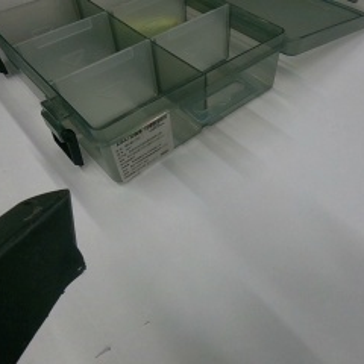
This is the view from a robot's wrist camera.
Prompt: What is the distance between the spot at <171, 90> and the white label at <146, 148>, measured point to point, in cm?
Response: My estimate is 3.3 cm.

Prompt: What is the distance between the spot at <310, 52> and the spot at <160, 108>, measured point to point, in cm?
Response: My estimate is 15.3 cm.

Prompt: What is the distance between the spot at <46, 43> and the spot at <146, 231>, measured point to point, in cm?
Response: My estimate is 13.3 cm.

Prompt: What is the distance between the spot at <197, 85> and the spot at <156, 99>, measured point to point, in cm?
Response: My estimate is 2.6 cm.

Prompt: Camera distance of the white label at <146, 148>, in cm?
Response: Its depth is about 17.4 cm.

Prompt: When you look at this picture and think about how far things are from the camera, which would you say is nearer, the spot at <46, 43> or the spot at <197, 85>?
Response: The spot at <197, 85> is the nearer one.

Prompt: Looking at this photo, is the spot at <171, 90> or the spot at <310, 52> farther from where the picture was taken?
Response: It's the spot at <310, 52>.

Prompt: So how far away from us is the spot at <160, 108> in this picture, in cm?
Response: Close to 16.2 cm.

